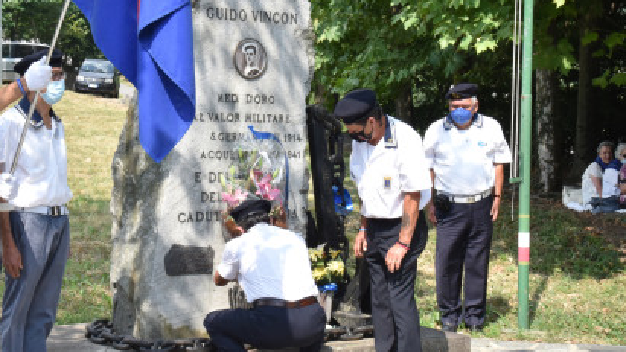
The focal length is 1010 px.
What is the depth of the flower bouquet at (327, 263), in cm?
759.0
